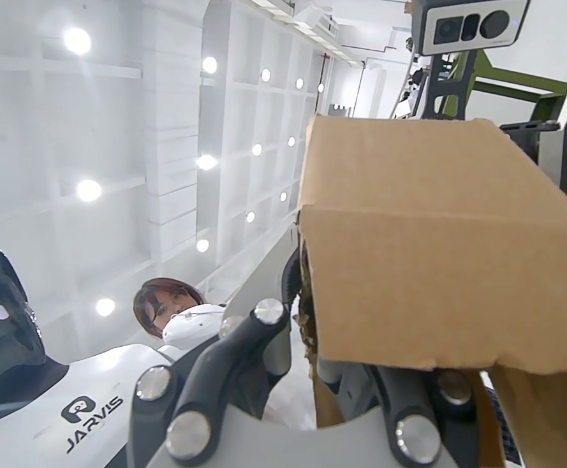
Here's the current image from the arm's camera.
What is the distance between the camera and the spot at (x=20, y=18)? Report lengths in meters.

2.771 m

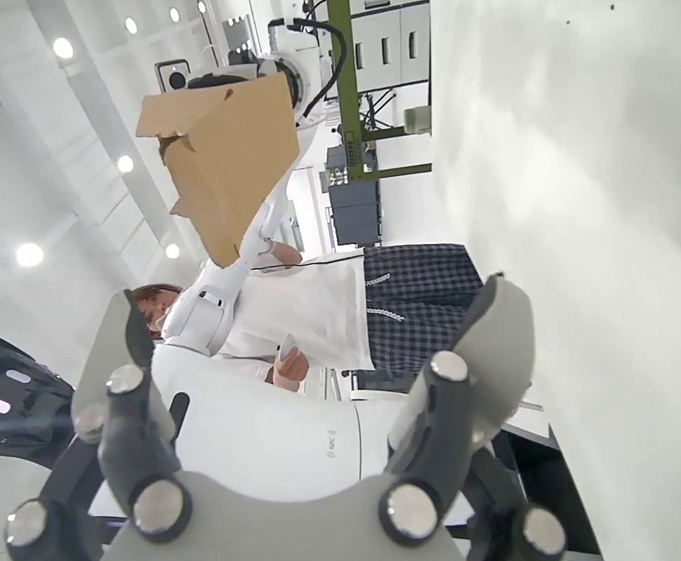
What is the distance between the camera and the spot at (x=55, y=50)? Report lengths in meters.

3.223 m

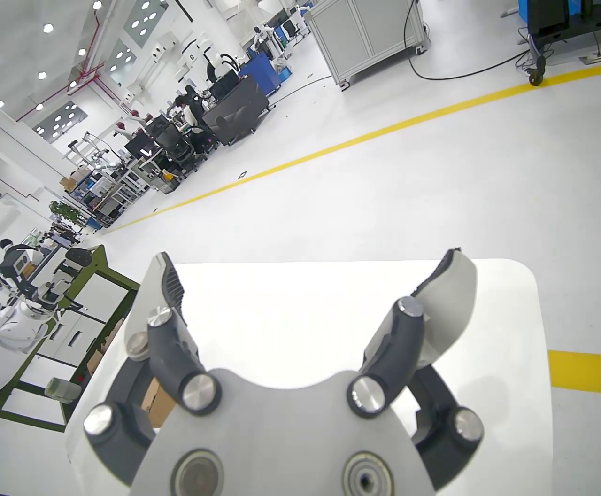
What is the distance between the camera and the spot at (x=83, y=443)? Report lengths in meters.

0.465 m

